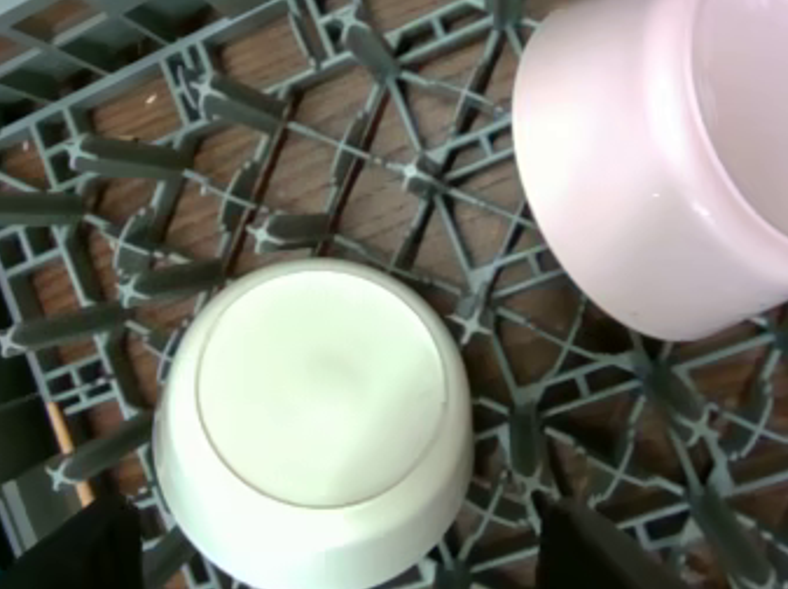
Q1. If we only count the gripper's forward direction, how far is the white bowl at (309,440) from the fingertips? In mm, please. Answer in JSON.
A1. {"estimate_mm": 118}

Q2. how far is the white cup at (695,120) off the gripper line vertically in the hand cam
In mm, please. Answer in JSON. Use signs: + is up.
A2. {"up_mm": 24}

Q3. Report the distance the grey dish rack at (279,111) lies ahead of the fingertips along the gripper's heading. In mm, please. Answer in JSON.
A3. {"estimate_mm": 243}

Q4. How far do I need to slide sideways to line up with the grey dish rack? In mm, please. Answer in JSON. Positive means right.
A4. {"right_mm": -26}

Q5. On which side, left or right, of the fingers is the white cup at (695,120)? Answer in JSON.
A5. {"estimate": "right"}

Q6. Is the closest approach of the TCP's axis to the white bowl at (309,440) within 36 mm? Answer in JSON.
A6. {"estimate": false}

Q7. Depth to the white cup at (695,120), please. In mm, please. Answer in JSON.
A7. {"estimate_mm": 190}

